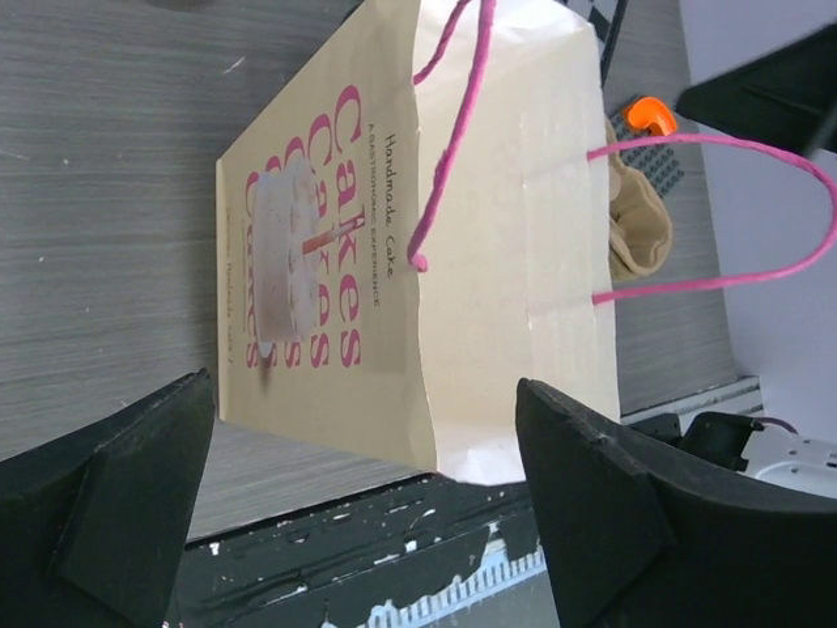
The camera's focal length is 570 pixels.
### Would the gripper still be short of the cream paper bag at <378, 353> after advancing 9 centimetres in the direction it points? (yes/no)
no

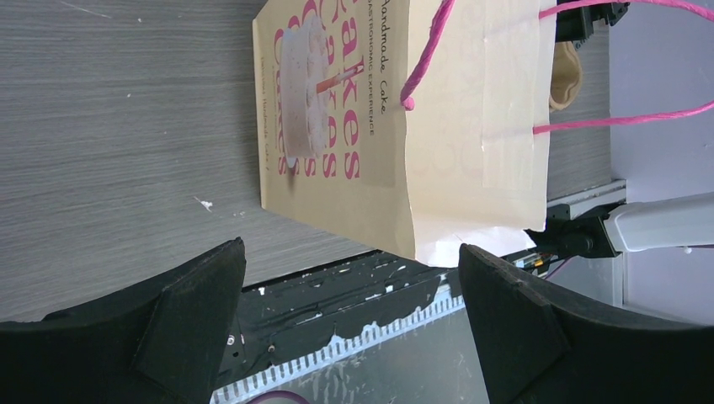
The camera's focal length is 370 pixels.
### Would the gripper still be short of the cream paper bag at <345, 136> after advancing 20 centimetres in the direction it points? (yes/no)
no

